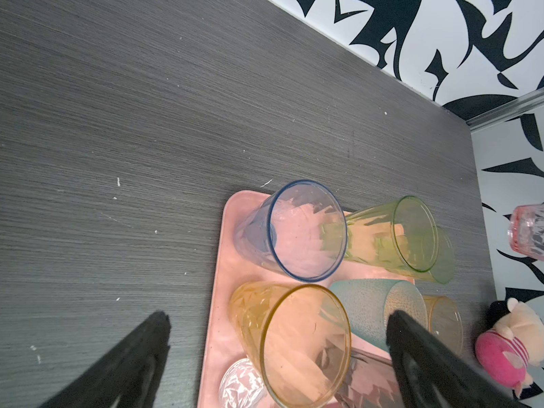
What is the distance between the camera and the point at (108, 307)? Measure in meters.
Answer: 0.245 m
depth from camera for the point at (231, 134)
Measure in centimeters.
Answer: 33.6 cm
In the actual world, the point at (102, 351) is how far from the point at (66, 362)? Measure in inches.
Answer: 1.1 in
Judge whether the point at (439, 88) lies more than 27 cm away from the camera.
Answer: yes
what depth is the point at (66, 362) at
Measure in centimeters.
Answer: 22.6 cm
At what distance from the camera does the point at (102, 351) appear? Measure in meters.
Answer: 0.238 m
